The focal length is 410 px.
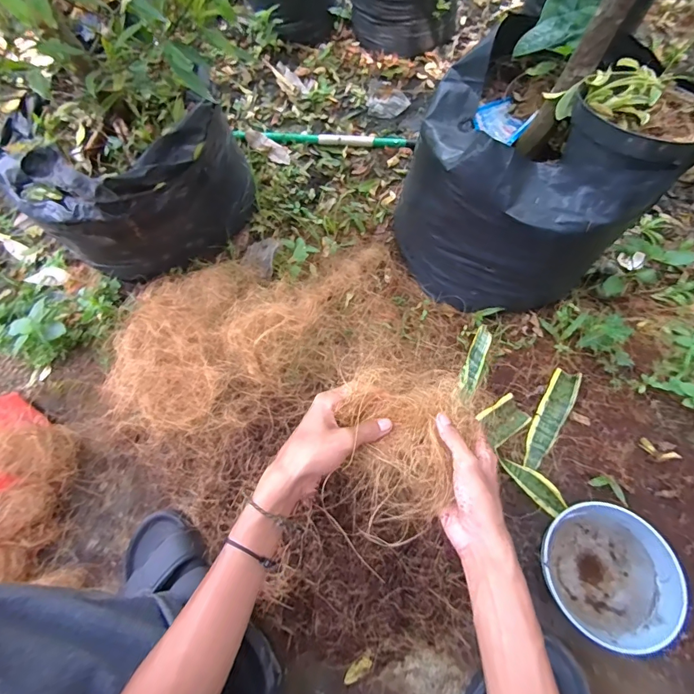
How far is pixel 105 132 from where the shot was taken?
640mm

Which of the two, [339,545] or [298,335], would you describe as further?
[298,335]

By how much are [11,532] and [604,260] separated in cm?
104.5

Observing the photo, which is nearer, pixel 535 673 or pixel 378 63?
pixel 535 673

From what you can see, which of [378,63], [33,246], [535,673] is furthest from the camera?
[378,63]

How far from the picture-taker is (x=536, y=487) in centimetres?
62.7

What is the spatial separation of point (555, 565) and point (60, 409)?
30.91 inches

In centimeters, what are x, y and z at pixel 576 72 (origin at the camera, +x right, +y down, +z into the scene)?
(27.7, -33.4, 49.0)

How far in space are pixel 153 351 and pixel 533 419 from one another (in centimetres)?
60.0

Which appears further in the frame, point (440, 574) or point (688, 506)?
point (688, 506)

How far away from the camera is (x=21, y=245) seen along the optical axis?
845 millimetres

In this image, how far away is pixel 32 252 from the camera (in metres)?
0.84

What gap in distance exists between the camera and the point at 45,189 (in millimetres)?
613

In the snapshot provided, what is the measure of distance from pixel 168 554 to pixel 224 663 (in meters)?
0.25

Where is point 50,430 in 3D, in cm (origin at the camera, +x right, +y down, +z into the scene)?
(-45.4, 12.6, 62.2)

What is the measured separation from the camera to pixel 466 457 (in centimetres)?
39.2

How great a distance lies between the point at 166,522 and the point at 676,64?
1521 mm

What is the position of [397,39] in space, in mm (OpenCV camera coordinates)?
(128, -800, 1016)

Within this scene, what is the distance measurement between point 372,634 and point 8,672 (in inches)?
15.06

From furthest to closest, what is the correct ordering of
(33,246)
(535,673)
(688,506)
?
(33,246)
(688,506)
(535,673)

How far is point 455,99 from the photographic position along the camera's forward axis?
597 millimetres

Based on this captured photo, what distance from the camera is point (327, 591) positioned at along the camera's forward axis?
55.8cm

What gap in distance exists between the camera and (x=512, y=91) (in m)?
0.64
